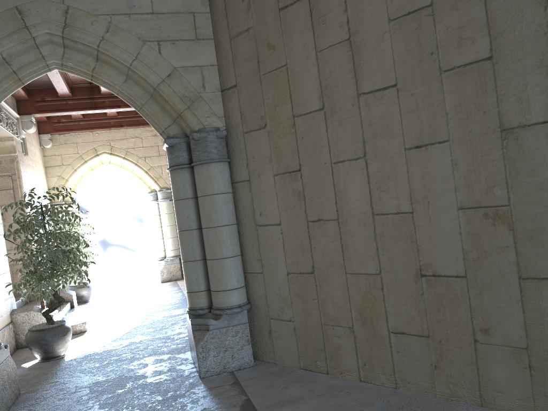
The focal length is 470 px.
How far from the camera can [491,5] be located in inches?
84.2

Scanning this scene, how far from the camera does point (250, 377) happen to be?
3.27m

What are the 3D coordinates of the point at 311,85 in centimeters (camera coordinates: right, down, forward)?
(23, -87, 292)

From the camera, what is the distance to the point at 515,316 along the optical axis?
2.23 meters

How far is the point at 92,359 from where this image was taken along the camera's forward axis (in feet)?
13.9

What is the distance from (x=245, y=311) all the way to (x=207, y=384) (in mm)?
569

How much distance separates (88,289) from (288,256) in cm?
547

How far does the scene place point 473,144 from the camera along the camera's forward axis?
7.45 ft

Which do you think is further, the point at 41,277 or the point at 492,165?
the point at 41,277

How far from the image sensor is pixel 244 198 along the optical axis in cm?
349

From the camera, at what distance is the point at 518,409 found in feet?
7.46

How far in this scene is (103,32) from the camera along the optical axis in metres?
3.20

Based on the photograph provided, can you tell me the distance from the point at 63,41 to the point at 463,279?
2.94 m

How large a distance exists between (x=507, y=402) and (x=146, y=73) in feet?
9.68

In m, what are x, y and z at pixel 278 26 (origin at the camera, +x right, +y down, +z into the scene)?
(0.03, -1.29, 3.05)

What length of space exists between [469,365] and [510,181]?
3.14 ft

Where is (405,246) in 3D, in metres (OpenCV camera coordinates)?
(0.72, 0.11, 2.60)

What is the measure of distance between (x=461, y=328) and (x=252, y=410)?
4.08 ft

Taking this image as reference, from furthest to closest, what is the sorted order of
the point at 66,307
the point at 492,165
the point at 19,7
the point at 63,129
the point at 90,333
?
the point at 63,129, the point at 66,307, the point at 90,333, the point at 19,7, the point at 492,165

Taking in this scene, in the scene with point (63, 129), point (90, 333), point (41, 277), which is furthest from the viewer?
point (63, 129)

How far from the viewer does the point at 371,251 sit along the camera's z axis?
2.76 m

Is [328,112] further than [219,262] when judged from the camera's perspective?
No

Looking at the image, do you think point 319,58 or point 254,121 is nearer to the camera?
point 319,58
